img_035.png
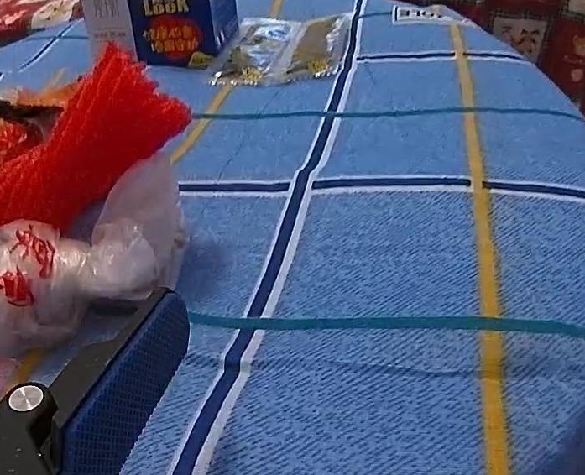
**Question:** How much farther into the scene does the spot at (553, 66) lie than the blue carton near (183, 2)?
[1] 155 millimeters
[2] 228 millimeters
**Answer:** 2

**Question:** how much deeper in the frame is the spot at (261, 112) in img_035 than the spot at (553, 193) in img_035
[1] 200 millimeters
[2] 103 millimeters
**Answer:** 2

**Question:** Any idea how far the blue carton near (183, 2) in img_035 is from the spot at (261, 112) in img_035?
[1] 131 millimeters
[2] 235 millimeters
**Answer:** 1

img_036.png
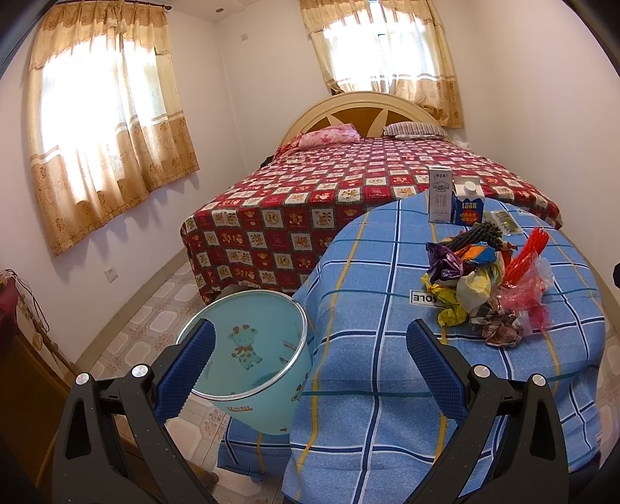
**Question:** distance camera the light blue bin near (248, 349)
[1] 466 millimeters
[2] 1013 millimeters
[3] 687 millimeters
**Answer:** 1

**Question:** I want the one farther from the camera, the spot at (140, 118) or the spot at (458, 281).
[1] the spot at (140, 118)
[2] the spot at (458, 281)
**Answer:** 1

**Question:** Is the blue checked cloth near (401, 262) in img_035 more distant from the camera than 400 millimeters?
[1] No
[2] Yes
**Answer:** 1

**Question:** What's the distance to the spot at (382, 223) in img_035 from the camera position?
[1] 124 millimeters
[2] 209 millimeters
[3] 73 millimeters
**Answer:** 2

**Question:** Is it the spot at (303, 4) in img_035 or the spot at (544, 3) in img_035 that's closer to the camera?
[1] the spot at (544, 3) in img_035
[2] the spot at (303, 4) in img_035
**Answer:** 2

